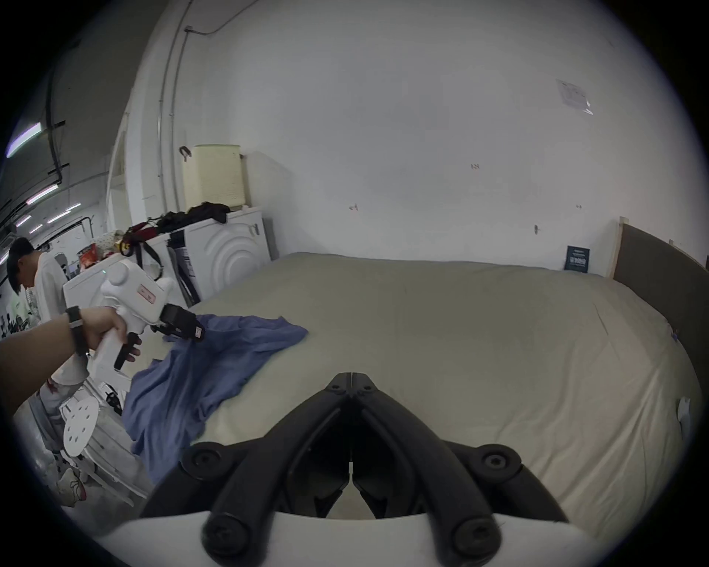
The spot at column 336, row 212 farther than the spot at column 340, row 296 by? 46 centimetres
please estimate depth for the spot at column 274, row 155 116 centimetres
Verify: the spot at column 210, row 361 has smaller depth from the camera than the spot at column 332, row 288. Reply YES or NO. YES
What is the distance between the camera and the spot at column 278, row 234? 140 centimetres
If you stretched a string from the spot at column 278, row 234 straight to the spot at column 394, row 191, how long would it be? 86 centimetres
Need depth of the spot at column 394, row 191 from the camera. 99 centimetres
